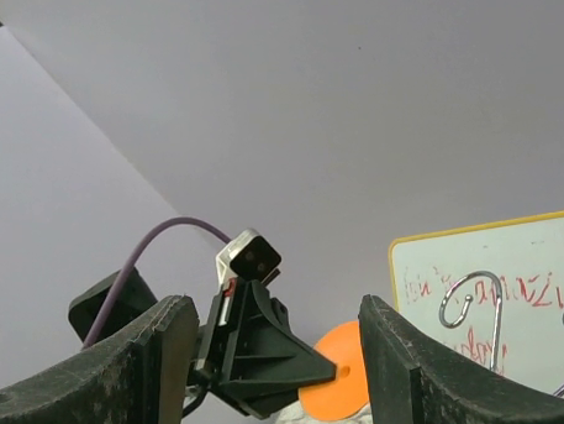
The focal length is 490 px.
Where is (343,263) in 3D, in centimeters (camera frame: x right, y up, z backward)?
(12.1, -10.3, -94.7)

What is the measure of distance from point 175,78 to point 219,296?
1.780ft

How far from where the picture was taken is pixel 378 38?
2.155 ft

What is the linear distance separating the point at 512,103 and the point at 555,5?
12.2 centimetres

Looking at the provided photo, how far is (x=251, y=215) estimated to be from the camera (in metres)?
0.98

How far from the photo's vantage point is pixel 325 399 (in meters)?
0.31

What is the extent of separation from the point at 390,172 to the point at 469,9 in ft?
0.87

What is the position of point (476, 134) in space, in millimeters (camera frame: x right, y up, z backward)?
(273, 108, -678)

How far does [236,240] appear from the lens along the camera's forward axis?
0.45 m

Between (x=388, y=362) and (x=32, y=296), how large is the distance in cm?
84.4

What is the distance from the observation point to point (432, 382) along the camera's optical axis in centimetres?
7.9

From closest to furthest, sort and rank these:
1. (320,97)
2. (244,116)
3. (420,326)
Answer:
1. (420,326)
2. (320,97)
3. (244,116)

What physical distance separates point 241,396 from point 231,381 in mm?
15

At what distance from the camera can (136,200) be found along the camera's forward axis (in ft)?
3.32

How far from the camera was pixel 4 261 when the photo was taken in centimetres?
80.2

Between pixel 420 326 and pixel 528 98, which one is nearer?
pixel 528 98

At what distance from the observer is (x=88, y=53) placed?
2.924 feet

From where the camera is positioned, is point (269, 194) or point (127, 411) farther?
point (269, 194)

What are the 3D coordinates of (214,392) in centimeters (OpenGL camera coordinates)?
(-5.1, -13.5, -35.4)

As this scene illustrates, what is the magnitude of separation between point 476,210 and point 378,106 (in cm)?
22.5

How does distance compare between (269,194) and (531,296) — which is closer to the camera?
(531,296)

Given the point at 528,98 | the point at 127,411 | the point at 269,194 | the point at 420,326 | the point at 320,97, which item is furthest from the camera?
the point at 269,194

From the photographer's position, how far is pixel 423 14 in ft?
2.02
